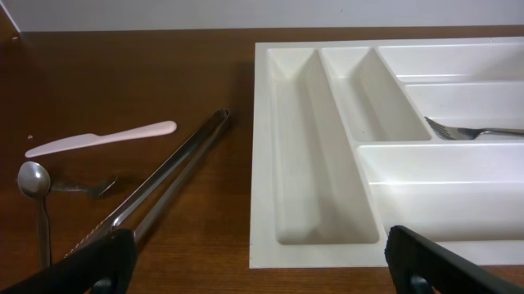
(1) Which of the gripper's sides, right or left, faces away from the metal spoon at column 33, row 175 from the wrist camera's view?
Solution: Right
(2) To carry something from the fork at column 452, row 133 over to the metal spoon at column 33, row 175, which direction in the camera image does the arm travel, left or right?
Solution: Left
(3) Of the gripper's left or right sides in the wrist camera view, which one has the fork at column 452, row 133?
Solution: Right
